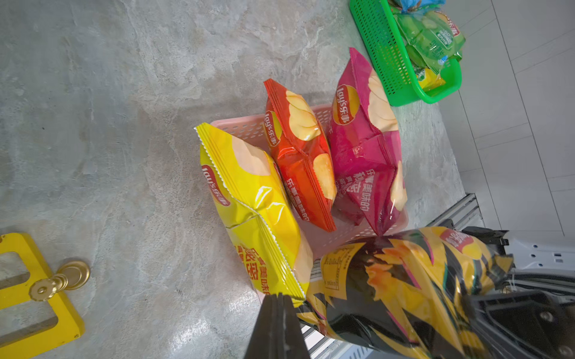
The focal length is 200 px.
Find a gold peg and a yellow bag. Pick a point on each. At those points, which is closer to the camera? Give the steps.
Gold peg: pixel (70, 277), depth ≈ 22.6 cm
Yellow bag: pixel (238, 168), depth ≈ 16.4 cm
Compare the depths: 16.4 < 22.6
Answer: yellow bag
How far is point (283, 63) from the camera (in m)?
0.429
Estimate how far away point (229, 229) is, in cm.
19.4
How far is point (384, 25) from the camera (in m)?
0.485
